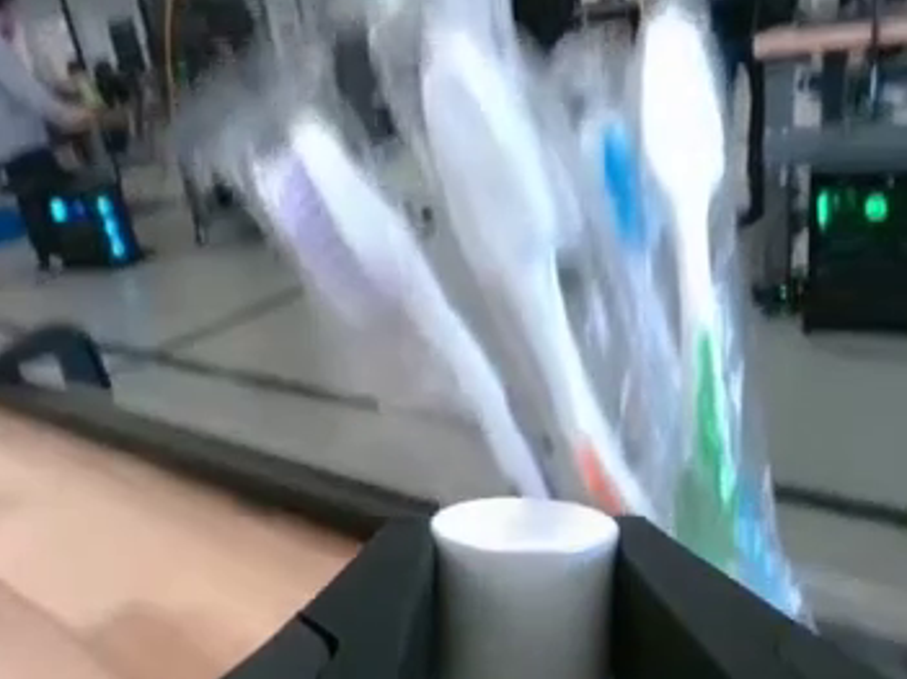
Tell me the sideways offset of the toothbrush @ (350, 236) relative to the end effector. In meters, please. Maybe 0.025 m to the left.
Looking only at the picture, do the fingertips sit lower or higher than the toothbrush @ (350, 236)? In the picture, the fingertips appear lower than the toothbrush @ (350, 236).
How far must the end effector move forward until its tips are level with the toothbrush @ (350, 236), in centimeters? Approx. 3.7 cm.
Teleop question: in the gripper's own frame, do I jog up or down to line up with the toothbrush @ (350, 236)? You'd move up.
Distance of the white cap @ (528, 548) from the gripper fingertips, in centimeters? It's 1.9 cm.
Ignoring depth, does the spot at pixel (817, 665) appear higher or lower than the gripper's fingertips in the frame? In the frame, the spot at pixel (817, 665) appears lower than the gripper's fingertips.
